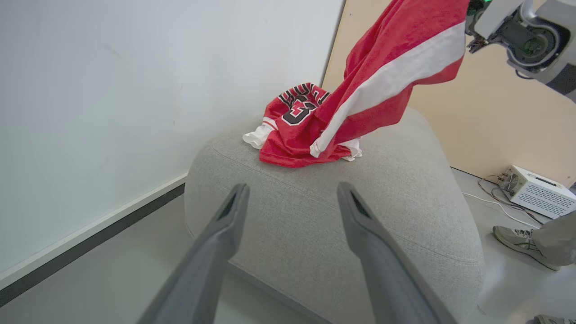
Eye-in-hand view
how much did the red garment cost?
i can't tell what it cost from a photo.
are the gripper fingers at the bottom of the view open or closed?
they're open
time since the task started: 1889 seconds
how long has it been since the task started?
1889 seconds
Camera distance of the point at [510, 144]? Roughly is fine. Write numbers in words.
One hundred twenty-nine centimetres
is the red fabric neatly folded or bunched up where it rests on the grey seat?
it's bunched up and crumpled where it rests on the seat.
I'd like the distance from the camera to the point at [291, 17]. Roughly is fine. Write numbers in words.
Ninety-one centimetres
